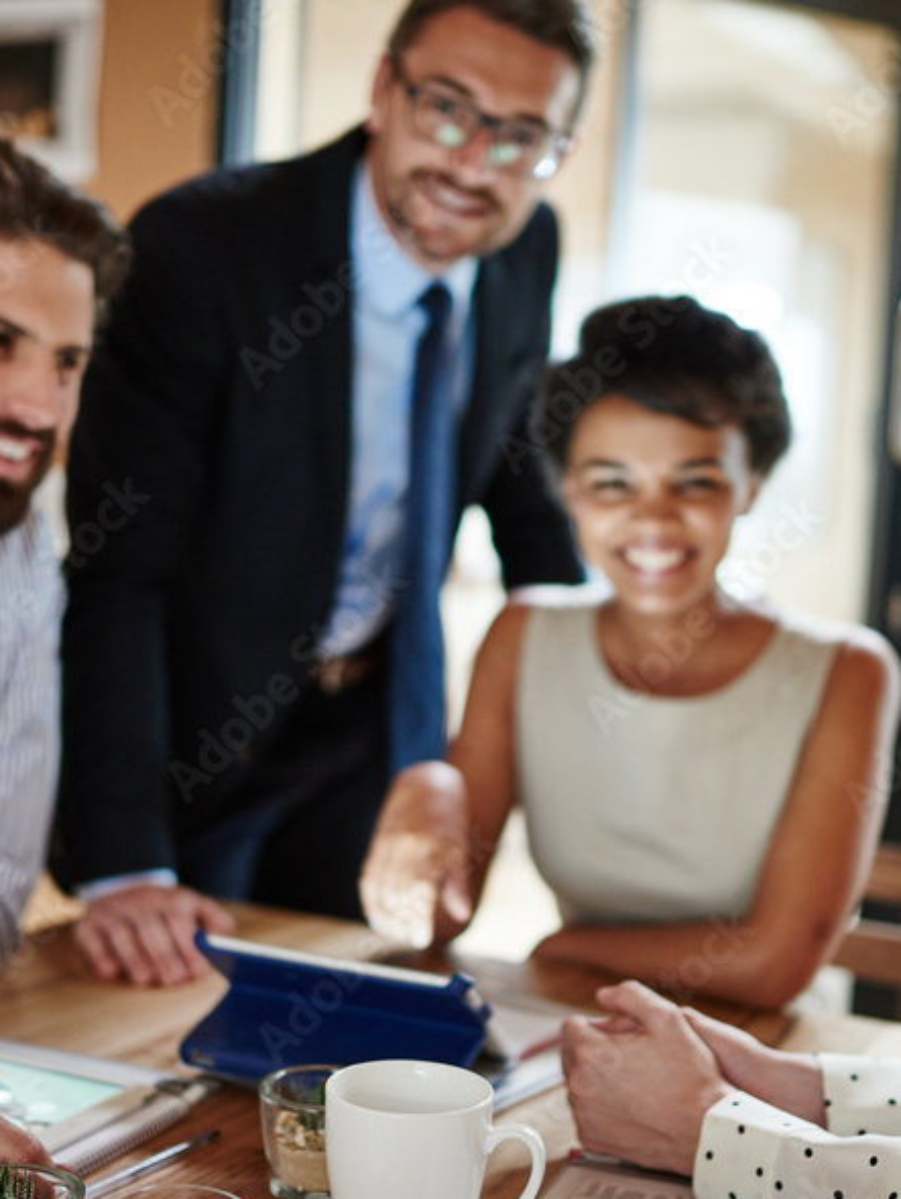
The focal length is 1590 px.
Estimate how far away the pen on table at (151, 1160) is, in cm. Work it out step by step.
Opposite edges: (84, 1194), (218, 1133)
True size ≈ 10.4 cm
Apparent size = √((218 − 84)² + (1194 − 1133)²) = 147 px
Depth = focal length × true size ÷ apparent size = 1590 × 10.4 ÷ 147 = 112.5 cm
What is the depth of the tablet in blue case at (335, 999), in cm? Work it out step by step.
Opposite edges: (209, 1012), (478, 1055)
True size ≈ 21.7 cm
Apparent size = √((478 − 209)² + (1055 − 1012)²) = 272 px
Depth = focal length × true size ÷ apparent size = 1590 × 21.7 ÷ 272 = 126.8 cm
